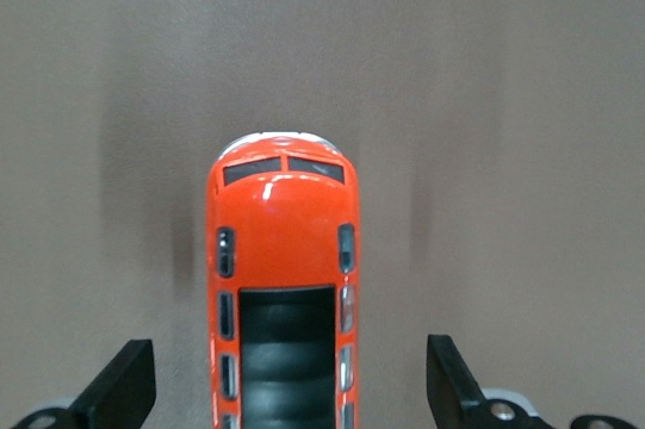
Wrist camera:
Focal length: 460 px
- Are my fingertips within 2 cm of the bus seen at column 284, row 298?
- no
